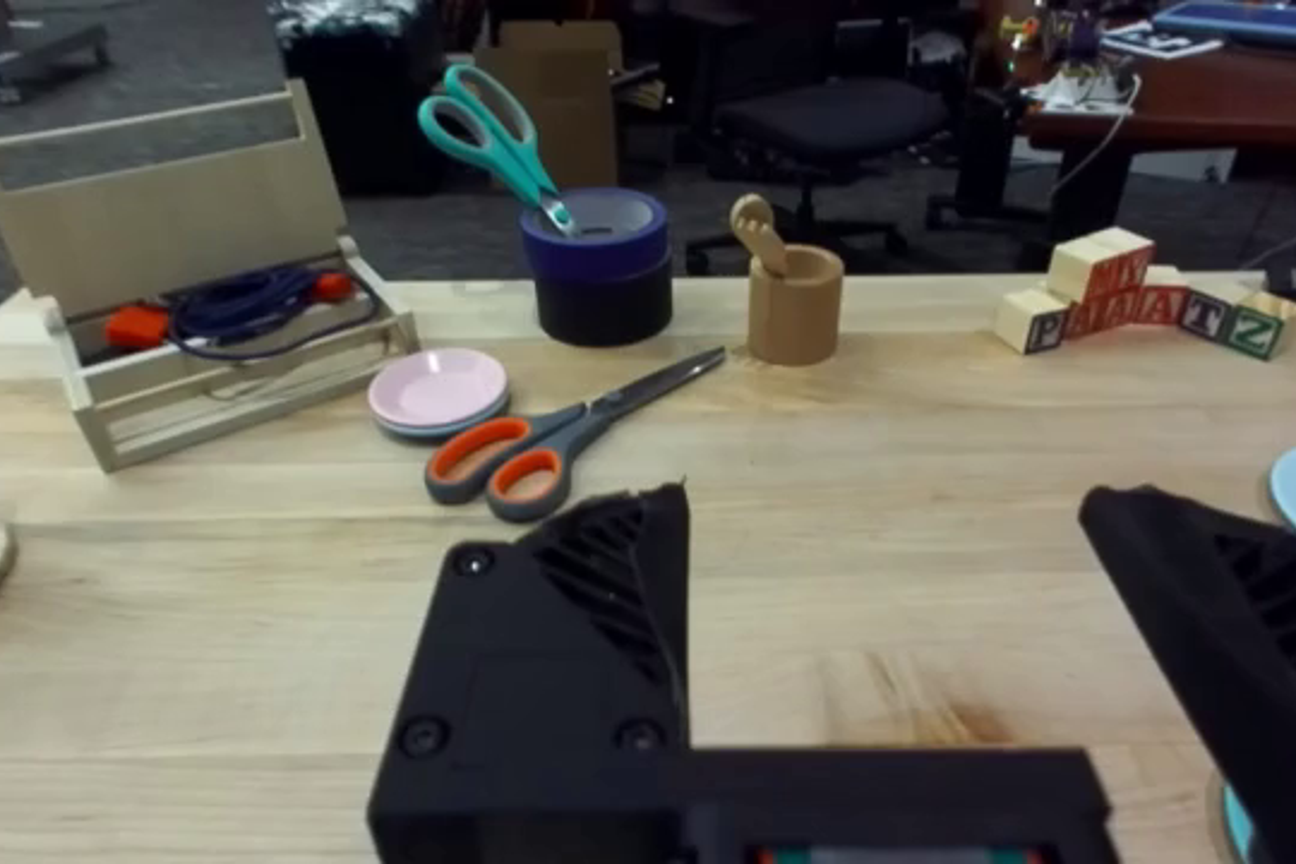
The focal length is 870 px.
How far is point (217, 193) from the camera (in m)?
0.544
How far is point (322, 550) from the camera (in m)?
0.430
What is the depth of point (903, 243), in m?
2.687
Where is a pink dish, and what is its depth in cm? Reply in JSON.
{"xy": [438, 387], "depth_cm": 52.9}
